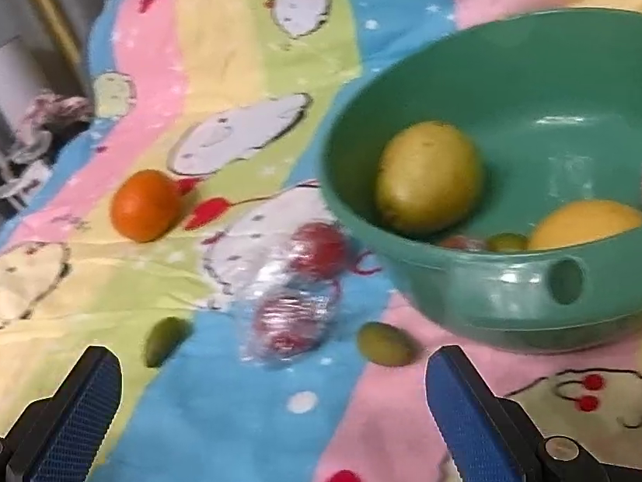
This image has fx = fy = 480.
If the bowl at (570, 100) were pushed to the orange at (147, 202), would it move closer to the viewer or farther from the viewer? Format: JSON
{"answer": "farther"}
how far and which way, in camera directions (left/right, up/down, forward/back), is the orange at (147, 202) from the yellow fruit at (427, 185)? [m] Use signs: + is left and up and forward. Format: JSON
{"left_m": 0.182, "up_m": -0.002, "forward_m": 0.152}
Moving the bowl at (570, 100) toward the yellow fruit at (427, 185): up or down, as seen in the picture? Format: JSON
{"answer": "down"}
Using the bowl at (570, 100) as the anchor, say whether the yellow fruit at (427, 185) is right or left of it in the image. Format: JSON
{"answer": "left"}
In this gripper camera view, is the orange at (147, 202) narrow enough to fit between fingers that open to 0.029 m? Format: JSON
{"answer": false}
